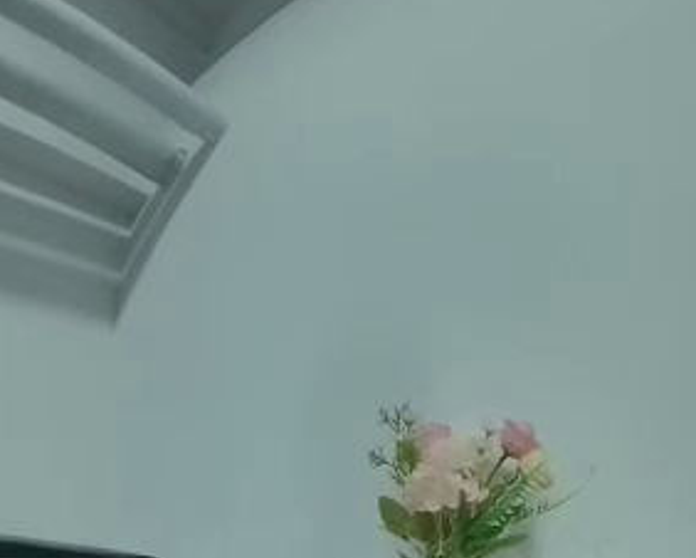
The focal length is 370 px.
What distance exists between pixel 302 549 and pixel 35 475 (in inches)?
33.19

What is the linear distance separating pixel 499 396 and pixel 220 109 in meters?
1.14

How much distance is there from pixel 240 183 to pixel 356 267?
452 mm

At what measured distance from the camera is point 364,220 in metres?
0.62

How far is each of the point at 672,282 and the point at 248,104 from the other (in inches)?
41.03

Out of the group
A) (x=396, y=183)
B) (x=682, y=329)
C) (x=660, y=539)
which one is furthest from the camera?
(x=396, y=183)

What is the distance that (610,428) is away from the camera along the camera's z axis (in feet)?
1.03

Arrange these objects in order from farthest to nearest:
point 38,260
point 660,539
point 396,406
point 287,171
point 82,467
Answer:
point 38,260
point 82,467
point 287,171
point 396,406
point 660,539

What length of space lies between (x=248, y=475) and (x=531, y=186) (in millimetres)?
611

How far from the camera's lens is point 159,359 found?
83.7 centimetres

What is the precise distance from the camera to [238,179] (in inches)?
35.60

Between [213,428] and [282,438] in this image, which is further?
[213,428]

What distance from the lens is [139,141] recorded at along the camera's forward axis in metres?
1.05

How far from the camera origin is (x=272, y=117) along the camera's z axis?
0.92m

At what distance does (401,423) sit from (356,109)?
61.3cm

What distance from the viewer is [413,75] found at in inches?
27.49

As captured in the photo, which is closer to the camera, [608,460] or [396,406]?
[608,460]

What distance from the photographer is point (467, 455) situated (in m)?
0.31

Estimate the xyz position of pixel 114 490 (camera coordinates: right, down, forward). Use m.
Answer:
(-0.634, 0.520, 0.784)

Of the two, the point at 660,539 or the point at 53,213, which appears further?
the point at 53,213

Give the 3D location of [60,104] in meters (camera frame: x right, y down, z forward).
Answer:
(-0.742, -0.509, 0.866)

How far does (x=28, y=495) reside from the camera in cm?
69.4

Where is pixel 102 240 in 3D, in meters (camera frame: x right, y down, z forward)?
(-0.831, -0.170, 1.188)
